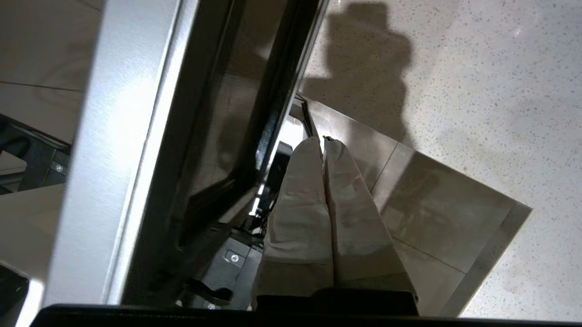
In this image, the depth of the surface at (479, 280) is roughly 383 mm.
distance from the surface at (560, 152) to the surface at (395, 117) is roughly 193 mm
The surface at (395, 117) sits 356 mm from the camera.
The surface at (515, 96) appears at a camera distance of 333 mm.
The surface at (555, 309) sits 371 mm from the camera.
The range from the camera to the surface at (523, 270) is 367 mm.
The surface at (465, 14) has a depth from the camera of 327 mm.
